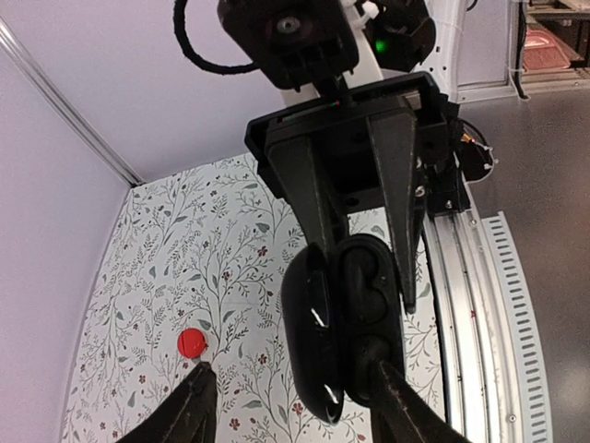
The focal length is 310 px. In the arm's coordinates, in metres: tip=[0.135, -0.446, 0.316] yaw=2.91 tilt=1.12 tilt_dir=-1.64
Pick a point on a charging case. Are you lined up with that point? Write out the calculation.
Charging case: at (304, 351)
Spot straight below the gripper: (293, 376)
Gap right in the image ≈ 0.005 m
Gap up in the image ≈ 0.007 m
Image right, in the arm's axes = (cos(yaw), sin(yaw)) = (cos(2.91), sin(2.91)) = (-0.973, 0.230)
Image up, in the arm's axes = (-sin(yaw), cos(yaw)) = (-0.230, -0.973)
Move = gap right × image right + gap up × image up = 0.005 × (-0.973, 0.230) + 0.007 × (-0.230, -0.973) = (-0.006, -0.006) m
New position = tip + move = (0.135, -0.446) + (-0.006, -0.006) = (0.129, -0.452) m
Length of the move = √((-0.006)² + (-0.006)²) = 0.008 m
Lined up (within 0.02 m)? 0.008 < 0.02, so yes
